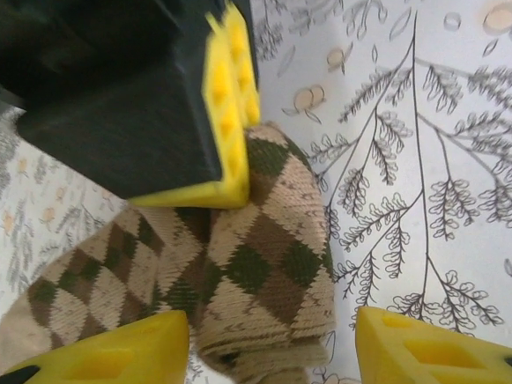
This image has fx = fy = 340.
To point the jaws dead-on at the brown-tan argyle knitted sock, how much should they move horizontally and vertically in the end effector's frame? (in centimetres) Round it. 1 to the left; 1 up
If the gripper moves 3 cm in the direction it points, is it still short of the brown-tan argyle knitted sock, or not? no
